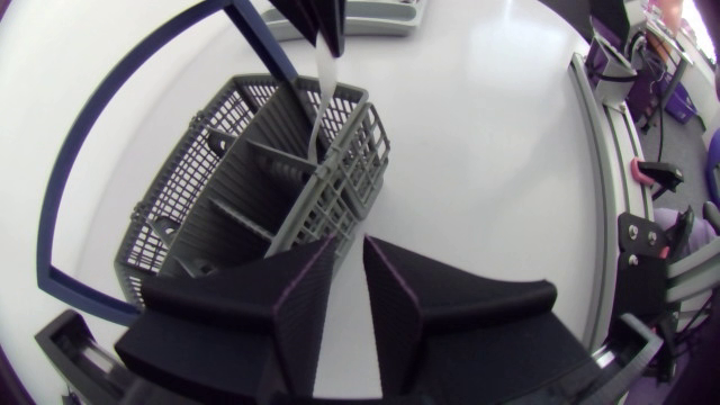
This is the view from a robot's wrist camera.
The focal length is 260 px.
Operator: Looking at this photo, what's the depth of the spot at pixel 491,257? Answer in millimetres.
Robot: About 198 mm.
Operator: The spot at pixel 340,69 is how far from the camera? Answer in millimetres.
Robot: About 364 mm.
Operator: How far is the spot at pixel 375,351 from me, looking through this camera? Answer in millimetres.
Robot: About 184 mm.
Operator: Between the spot at pixel 511,34 and the spot at pixel 340,69, how far is it? Answer in millimetres.
Robot: About 324 mm.
Operator: I'd like the distance from the camera to the spot at pixel 136,234. Answer in millimetres.
Robot: About 156 mm.
